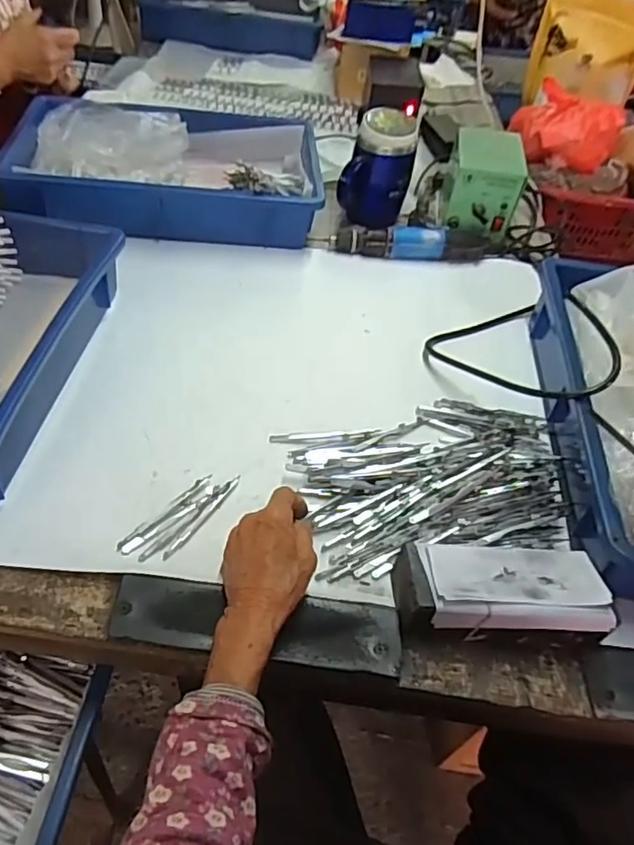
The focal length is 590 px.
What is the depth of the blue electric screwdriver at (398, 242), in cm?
81.3
